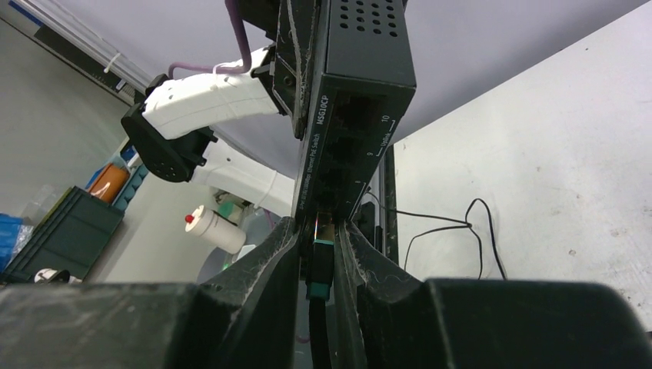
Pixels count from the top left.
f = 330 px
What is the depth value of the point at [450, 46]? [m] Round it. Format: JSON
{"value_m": 0.62}
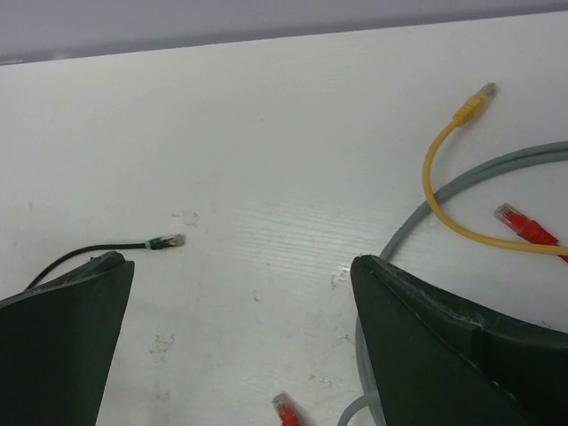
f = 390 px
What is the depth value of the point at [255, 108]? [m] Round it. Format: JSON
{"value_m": 0.42}
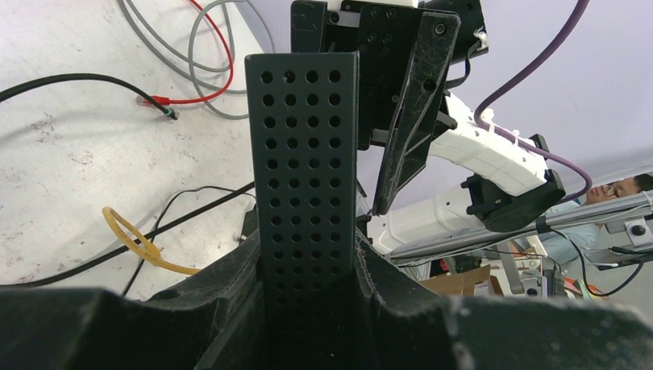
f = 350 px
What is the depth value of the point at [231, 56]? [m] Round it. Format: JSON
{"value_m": 0.68}
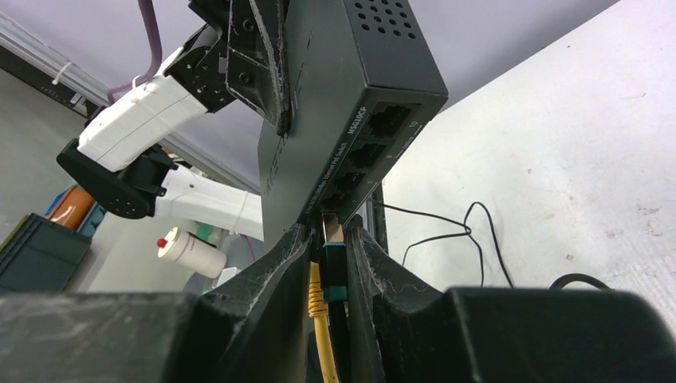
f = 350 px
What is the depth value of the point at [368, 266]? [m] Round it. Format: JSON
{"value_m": 0.10}
